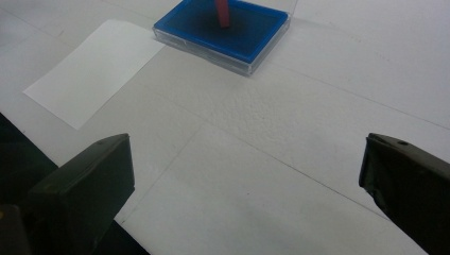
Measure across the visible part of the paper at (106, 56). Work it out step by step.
True span ≈ 14.5 cm
Opposite edges: (50, 111), (137, 26)
Span in the image = √((137 − 50)² + (111 − 26)²) = 122 px
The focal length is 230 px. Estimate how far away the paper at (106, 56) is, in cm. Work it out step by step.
Distance = focal length × true span / span in the image = 230 × 14.5 / 122 = 27.3 cm
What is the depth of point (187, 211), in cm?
17.1
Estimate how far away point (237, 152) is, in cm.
19.1
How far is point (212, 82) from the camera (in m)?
0.23
